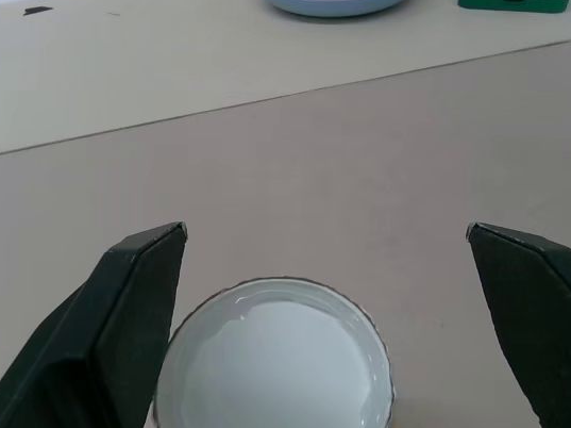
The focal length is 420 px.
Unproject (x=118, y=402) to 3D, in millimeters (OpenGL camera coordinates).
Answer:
(-26, -29, -65)

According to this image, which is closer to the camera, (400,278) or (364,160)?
(400,278)

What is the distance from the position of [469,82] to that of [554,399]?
0.305 metres

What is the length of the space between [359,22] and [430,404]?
39.1cm

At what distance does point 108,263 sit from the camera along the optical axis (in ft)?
0.243

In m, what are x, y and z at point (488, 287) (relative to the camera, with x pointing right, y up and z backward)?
(0.045, -0.017, -0.093)

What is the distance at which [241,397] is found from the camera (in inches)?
3.39

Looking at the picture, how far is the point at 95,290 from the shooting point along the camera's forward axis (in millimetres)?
68

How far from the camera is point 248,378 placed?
0.290 ft

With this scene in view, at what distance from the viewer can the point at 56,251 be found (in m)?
0.223

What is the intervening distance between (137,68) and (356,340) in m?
0.380

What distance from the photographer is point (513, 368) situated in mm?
82

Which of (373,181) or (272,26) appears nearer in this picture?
(373,181)

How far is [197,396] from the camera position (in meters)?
0.088

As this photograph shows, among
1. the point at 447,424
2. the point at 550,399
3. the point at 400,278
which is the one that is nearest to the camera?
the point at 550,399

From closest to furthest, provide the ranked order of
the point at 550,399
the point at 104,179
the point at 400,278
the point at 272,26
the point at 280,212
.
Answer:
the point at 550,399 < the point at 400,278 < the point at 280,212 < the point at 104,179 < the point at 272,26

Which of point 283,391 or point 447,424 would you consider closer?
point 283,391

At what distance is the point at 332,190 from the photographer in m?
0.242

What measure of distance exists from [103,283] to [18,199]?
0.776 ft

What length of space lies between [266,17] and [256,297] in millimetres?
435

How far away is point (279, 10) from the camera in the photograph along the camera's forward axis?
477 millimetres

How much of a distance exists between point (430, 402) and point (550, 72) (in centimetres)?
30.0

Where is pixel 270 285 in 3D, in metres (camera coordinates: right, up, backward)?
(-0.004, -0.018, -0.104)
